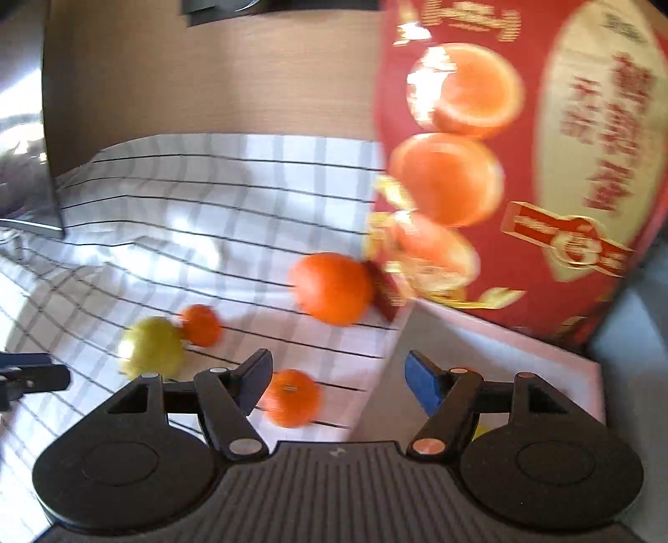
### How far is point <127, 264> from where the picture was taken (cm)? Just the number.
33.3

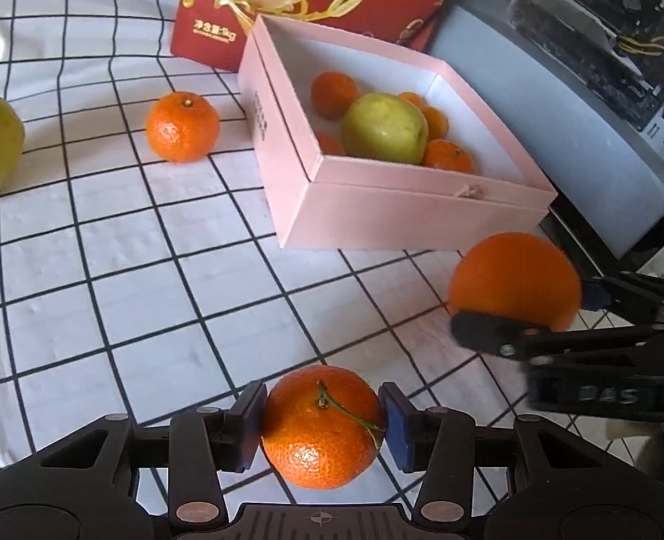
### How far is point <337, 81> from where the picture was taken (cm)? Just the number.
31.7

